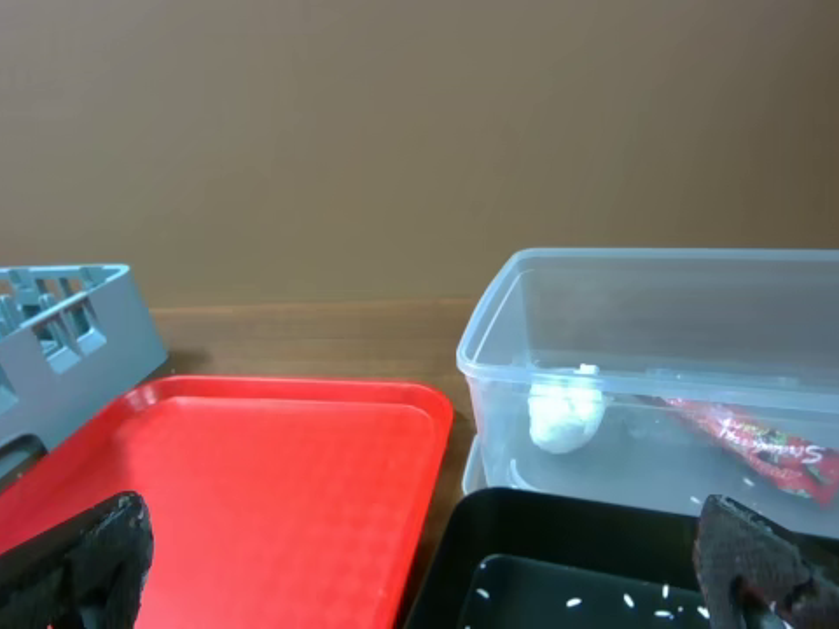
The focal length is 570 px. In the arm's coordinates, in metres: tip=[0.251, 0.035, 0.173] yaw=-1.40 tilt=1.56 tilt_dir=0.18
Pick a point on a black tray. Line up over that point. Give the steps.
Black tray: at (542, 556)
Going straight down, the gripper lands: below the picture
Offset right in the picture ≈ 0.043 m
Offset up in the picture ≈ 0.147 m
Picture right, in the arm's axes = (cos(yaw), sin(yaw)) = (cos(-1.40), sin(-1.40)) = (0.170, -0.985)
Picture up, in the arm's axes = (-sin(yaw), cos(yaw)) = (0.985, 0.170)
Move = offset right × picture right + offset up × picture up = 0.043 × (0.170, -0.985) + 0.147 × (0.985, 0.170) = (0.152, -0.017) m
Goal = tip + move = (0.251, 0.035) + (0.152, -0.017) = (0.403, 0.018) m
Length of the move = √(0.152² + (-0.017)²) = 0.153 m
Already lined up (within 0.02 m)? 0.153 ≥ 0.02, so no
